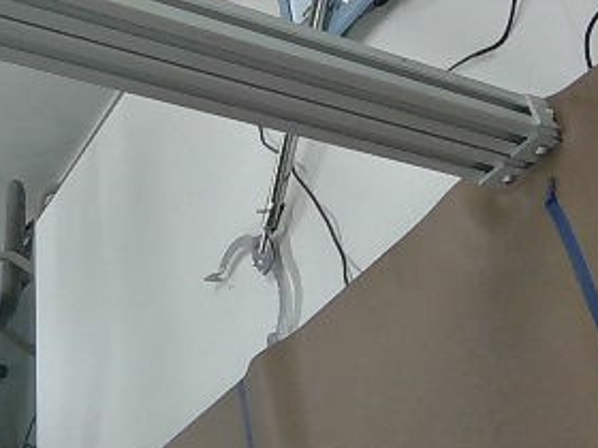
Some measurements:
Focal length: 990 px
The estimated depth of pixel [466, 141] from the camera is 62.9 cm.
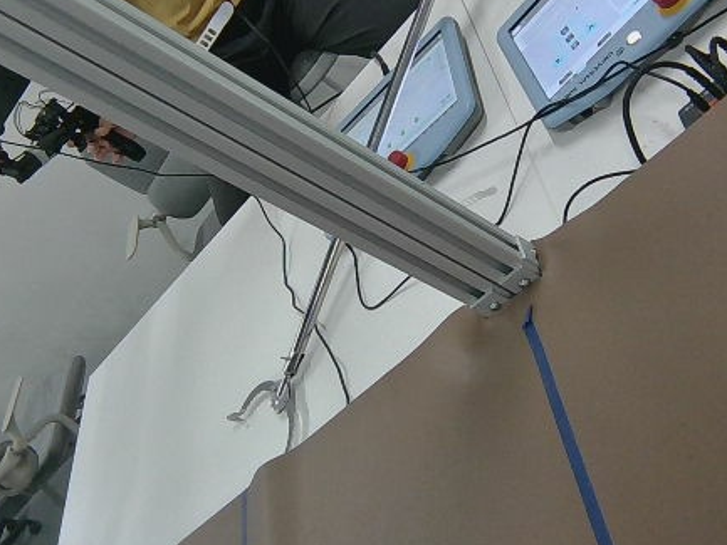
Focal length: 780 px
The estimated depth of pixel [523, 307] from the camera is 61.3 cm.
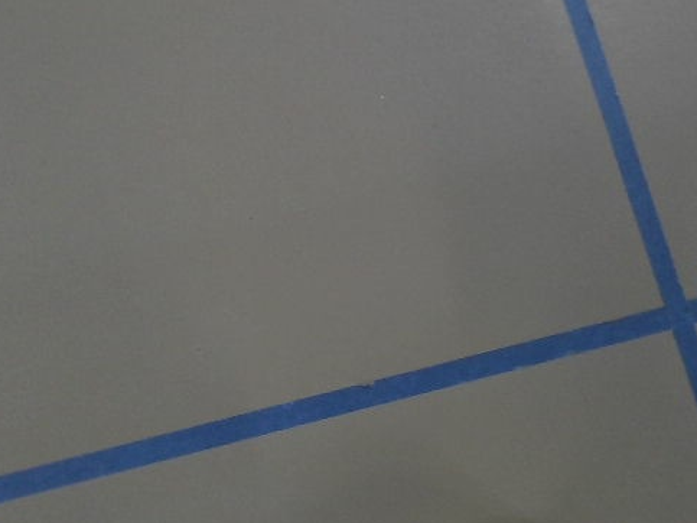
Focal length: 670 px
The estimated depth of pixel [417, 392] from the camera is 27.0 cm.
